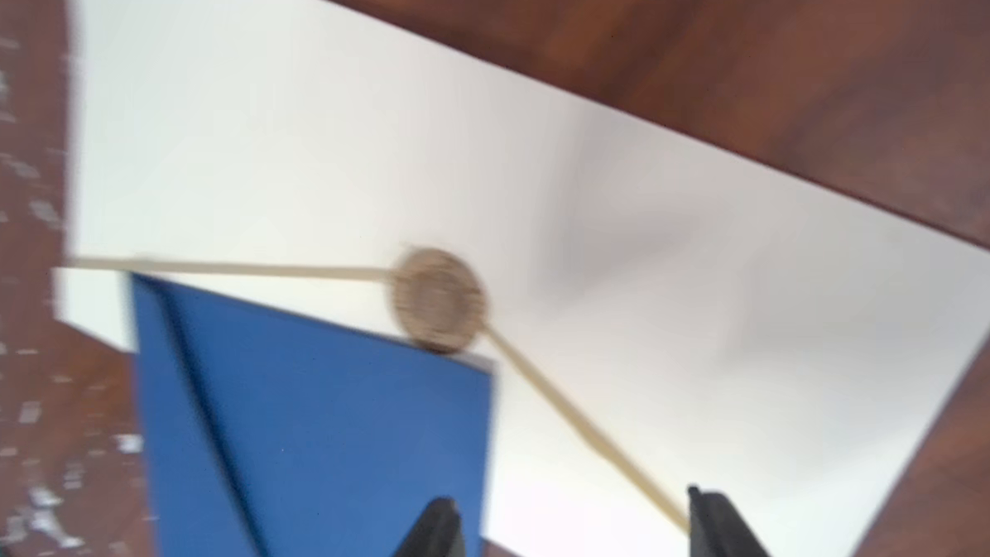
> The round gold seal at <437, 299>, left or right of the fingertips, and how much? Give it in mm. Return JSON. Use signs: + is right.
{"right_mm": -29}
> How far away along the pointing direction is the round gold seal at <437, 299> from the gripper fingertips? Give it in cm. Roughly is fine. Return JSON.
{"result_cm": 5}
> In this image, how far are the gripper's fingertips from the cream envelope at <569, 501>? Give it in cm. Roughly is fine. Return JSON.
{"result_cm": 5}
